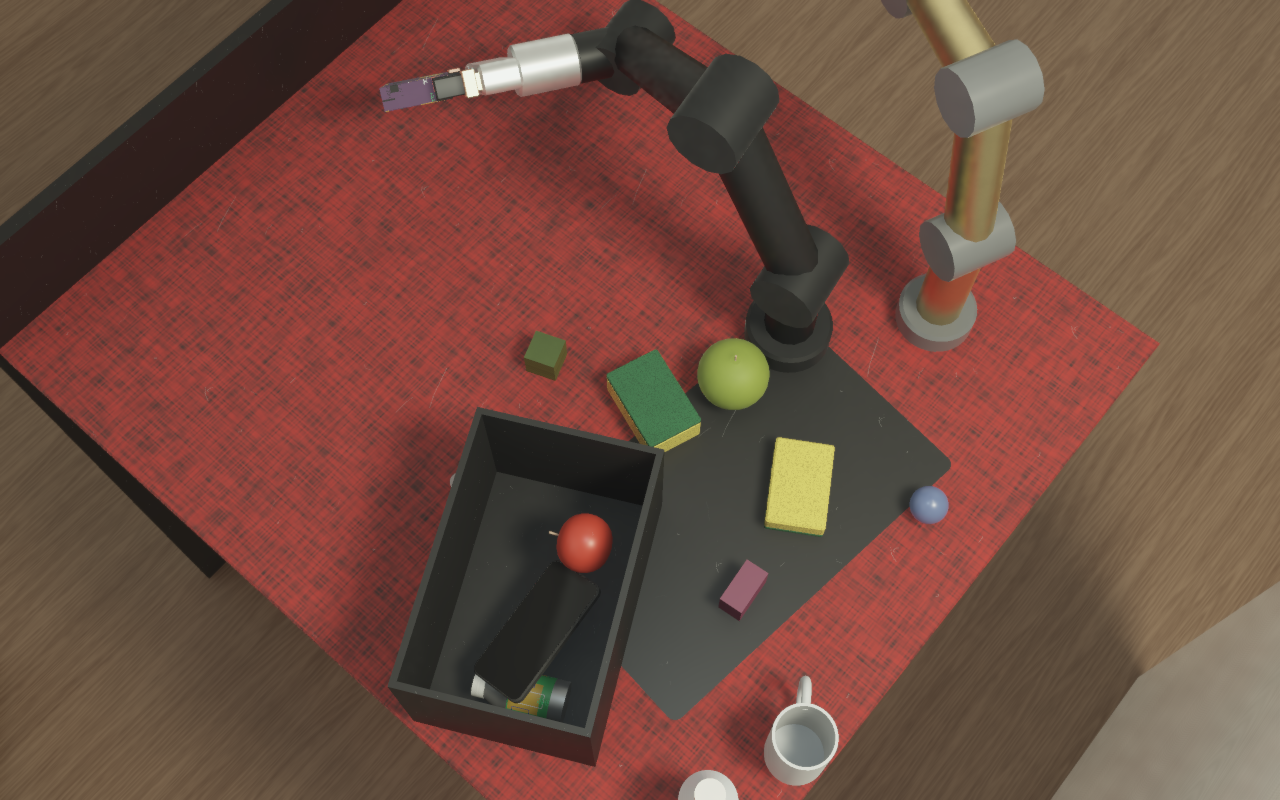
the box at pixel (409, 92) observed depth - 1.61 m.
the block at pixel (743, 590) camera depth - 1.51 m.
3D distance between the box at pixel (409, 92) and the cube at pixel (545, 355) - 0.34 m.
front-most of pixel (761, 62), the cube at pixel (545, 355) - The cube at pixel (545, 355).
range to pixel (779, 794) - 1.46 m.
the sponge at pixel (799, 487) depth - 1.57 m.
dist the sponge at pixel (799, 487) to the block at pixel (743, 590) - 0.14 m.
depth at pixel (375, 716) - 2.41 m.
